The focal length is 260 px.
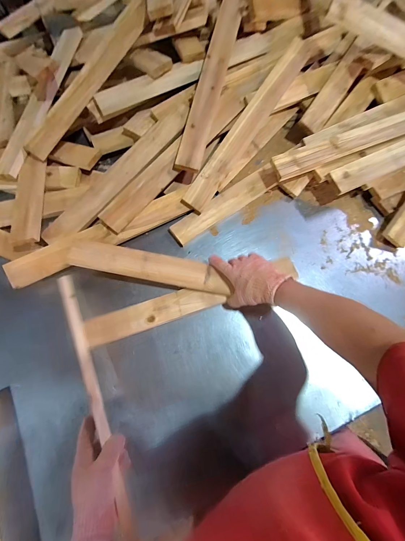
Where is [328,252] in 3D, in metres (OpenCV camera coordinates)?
(0.321, -0.047, 0.658)

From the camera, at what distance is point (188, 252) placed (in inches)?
25.69

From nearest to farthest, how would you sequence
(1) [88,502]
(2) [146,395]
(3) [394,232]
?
(1) [88,502] → (2) [146,395] → (3) [394,232]

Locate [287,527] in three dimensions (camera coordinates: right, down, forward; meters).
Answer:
(0.067, 0.202, 0.203)

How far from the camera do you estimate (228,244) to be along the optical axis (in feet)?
2.178

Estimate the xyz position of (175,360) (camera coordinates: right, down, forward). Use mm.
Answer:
(-59, 198, 569)

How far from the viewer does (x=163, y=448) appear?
1.698 ft

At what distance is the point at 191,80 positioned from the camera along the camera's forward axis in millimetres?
692

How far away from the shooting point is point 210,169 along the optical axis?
64.7cm

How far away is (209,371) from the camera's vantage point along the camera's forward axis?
564 millimetres

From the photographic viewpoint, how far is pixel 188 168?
61.4 cm

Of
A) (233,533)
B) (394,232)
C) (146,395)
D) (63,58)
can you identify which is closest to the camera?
(233,533)

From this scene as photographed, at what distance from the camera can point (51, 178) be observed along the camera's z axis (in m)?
0.667

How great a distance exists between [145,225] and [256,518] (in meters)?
0.561

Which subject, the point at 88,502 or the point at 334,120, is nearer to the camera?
the point at 88,502

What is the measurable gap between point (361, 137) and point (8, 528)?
1.175 metres

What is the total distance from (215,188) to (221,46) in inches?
14.57

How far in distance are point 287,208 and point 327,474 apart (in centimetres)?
59.4

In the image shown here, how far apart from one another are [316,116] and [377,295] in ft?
1.622

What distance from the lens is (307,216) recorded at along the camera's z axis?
2.251 feet

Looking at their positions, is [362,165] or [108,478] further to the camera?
[362,165]

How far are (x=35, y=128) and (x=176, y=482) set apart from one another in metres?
0.876

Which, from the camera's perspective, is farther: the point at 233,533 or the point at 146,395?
the point at 146,395
